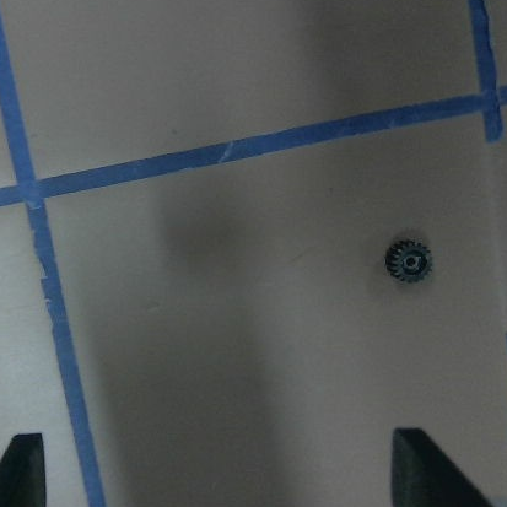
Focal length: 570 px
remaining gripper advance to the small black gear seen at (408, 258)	14.5 centimetres
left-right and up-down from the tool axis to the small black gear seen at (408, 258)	right 11.2 centimetres; up 3.1 centimetres
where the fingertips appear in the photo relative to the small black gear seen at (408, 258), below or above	below
